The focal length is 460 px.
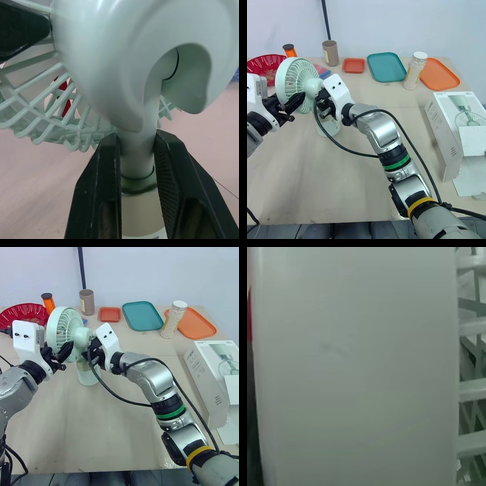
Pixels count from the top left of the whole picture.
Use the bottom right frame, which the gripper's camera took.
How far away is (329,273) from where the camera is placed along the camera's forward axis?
0.06m

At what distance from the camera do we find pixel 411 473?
59mm

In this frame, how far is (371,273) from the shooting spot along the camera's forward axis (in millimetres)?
56

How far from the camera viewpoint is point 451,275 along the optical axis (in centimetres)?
5.7

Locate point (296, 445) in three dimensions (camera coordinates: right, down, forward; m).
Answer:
(-0.009, 0.010, 0.058)

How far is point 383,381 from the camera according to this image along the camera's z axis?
0.06m

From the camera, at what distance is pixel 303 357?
5.7 cm

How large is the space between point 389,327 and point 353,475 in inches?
0.75

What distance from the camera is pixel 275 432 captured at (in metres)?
0.06

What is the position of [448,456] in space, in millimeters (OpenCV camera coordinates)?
(10, 11, 59)

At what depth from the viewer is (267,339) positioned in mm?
57

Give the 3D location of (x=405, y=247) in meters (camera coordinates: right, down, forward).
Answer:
(0.005, -0.015, 0.056)

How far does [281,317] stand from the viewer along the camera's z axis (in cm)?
5.6
